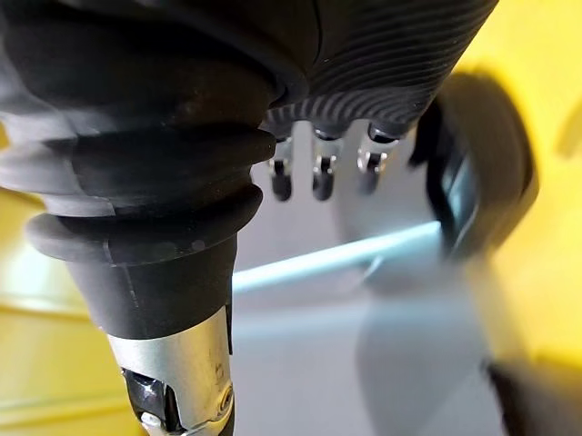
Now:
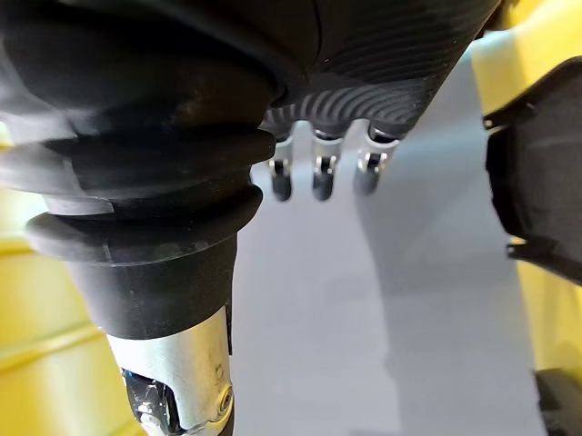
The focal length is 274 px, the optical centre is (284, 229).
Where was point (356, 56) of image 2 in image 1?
on the gripper
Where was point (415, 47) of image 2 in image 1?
on the gripper
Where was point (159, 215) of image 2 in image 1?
on the gripper
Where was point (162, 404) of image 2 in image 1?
on the gripper
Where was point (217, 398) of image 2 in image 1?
on the gripper
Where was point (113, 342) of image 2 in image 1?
on the gripper
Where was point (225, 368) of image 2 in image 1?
on the gripper
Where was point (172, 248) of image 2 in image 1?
on the gripper
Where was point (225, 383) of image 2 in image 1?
on the gripper
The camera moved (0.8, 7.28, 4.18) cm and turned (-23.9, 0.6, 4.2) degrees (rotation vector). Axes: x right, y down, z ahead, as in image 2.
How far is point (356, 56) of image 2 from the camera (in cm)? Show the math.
In image 1: it moves with the camera, so can't triangulate
Depth by eye ≈ 6.8 cm
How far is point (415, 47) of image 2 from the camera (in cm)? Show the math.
In image 1: it moves with the camera, so can't triangulate
Depth by eye ≈ 6.9 cm
